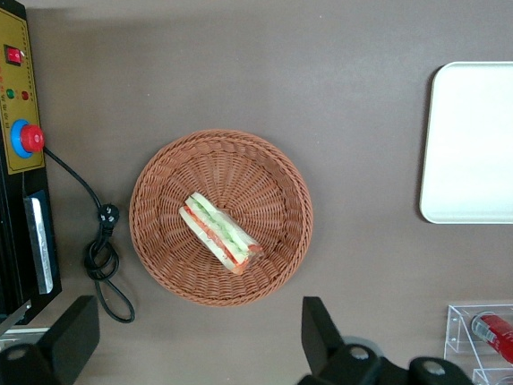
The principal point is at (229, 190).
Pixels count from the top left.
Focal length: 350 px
If the gripper's fingertips are the origin and the axes are the camera's (x right, y down, z forward), what are the sandwich's coordinates in centimetres? Answer: (-0.3, 1.0, 35.4)
